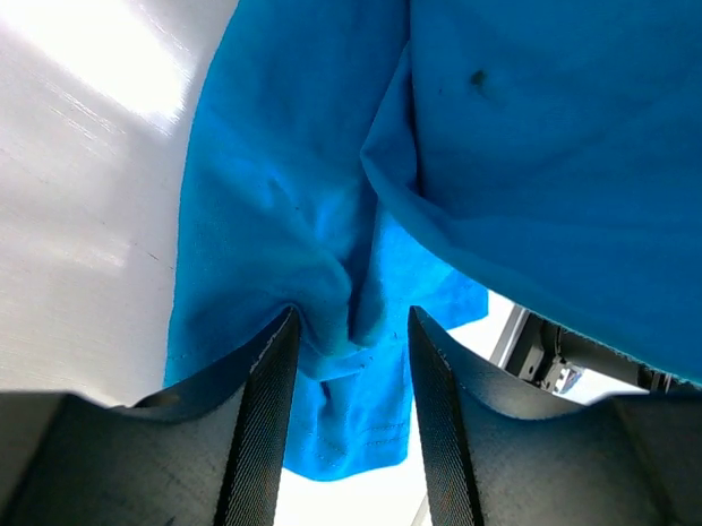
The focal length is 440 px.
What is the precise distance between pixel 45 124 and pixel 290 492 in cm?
16.2

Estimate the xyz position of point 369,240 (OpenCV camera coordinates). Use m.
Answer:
(0.007, -0.008, 0.160)

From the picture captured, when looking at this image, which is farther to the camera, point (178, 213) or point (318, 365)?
point (318, 365)

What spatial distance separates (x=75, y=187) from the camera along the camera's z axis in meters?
0.112

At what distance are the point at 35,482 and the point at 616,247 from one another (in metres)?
0.108

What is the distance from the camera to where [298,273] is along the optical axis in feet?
0.479

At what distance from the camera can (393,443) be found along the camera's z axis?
21.6cm

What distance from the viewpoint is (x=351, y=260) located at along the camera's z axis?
0.158m

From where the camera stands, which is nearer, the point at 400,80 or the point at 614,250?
the point at 614,250

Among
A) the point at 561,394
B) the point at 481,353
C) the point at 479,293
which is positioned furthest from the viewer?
the point at 561,394

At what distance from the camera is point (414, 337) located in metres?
0.135

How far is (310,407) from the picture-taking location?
0.177 metres

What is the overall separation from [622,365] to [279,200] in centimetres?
25.2

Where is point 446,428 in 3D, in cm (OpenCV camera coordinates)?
(1.9, 3.3, 8.8)

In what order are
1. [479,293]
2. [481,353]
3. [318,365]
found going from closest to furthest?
[318,365] → [479,293] → [481,353]

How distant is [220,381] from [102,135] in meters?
0.073

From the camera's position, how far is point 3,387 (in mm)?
111

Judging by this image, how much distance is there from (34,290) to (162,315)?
0.109 ft

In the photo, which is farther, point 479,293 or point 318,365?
point 479,293

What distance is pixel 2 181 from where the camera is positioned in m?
0.102

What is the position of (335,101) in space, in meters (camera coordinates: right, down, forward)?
(-0.005, -0.053, 0.144)

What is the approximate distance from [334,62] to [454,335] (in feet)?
0.525

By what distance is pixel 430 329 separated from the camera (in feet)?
0.396
